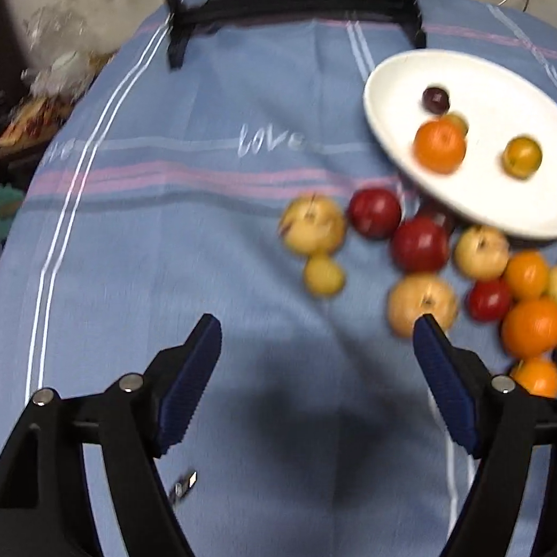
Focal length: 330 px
1. If this photo were flipped horizontally, left to right, would the small orange fruit at (534, 325) be on the right or left side of the yellow-green round fruit at (323, 275)?
left
2. If you subtract the horizontal image position of the small orange fruit at (534, 325) from that of the yellow-green round fruit at (323, 275), measured from the left edge, is the result positive?
no
